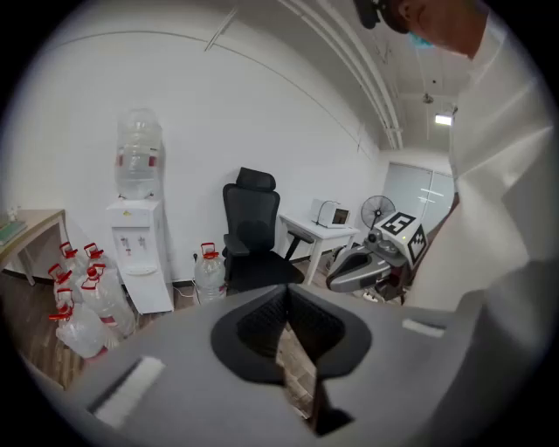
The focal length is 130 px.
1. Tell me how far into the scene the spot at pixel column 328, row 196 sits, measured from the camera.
Depth: 1.844 metres.
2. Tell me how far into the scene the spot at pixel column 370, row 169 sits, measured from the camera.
Depth: 2.518 metres.
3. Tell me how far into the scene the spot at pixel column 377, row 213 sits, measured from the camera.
Depth: 2.549 metres.
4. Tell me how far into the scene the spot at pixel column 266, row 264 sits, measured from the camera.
Depth: 1.037 metres.
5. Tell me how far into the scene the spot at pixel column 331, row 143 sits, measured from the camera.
Depth: 1.564 metres.
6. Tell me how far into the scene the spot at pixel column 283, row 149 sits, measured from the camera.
Depth: 1.217 metres.
